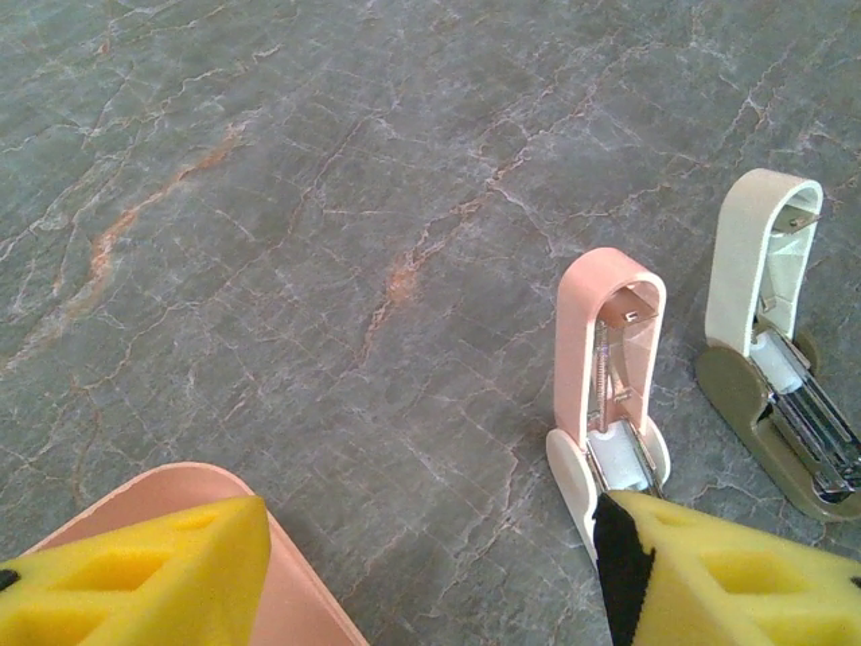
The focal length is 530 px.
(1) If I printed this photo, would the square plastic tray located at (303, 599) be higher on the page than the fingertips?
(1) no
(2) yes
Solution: 1
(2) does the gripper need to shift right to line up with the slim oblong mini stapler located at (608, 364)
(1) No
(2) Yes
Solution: 2
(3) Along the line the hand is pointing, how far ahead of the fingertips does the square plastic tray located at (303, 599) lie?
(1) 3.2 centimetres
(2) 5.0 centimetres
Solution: 1
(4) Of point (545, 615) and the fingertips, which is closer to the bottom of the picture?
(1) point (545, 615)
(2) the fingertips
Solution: 1
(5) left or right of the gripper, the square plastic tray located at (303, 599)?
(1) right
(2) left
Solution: 2
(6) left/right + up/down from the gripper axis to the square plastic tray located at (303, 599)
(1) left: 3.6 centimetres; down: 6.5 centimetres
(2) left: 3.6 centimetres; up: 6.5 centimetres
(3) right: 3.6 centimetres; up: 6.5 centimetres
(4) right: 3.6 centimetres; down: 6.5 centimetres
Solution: 1
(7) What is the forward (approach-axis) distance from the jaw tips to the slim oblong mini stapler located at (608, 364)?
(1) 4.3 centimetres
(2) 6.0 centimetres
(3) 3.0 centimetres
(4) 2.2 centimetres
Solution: 2
